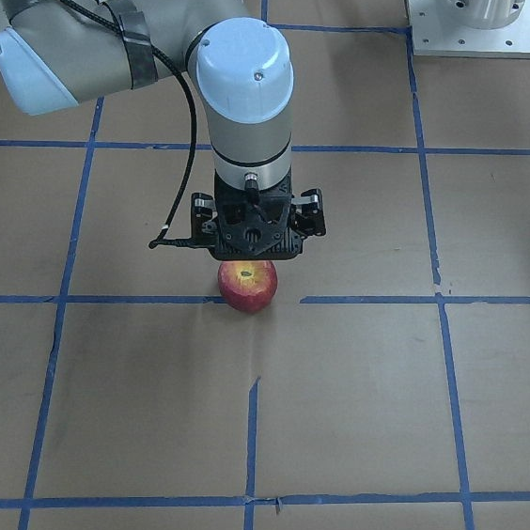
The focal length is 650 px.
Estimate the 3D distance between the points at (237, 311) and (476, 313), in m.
0.31
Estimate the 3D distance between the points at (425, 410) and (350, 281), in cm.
18.7
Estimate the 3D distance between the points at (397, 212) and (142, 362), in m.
0.40
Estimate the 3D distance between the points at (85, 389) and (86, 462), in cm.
8.5
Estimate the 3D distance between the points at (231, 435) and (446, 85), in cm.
61.9
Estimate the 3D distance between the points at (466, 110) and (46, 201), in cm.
64.0
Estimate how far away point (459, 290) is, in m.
0.87
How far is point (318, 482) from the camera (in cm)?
74.5
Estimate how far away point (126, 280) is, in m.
0.86
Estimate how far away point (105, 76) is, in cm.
56.9
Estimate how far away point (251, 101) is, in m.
0.52
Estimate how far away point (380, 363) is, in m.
0.82
